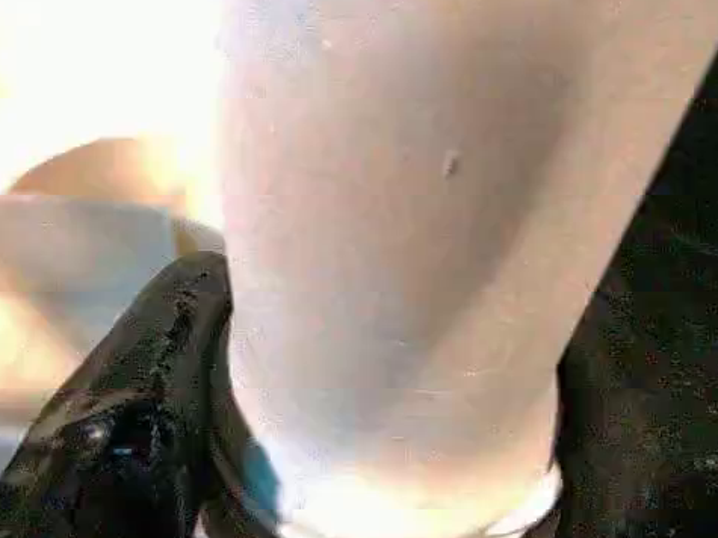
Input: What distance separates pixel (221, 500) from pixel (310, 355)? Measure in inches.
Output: It's about 1.3 inches.
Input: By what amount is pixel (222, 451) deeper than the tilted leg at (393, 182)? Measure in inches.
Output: Estimated 1.3 inches.
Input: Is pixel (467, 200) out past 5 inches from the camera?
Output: no
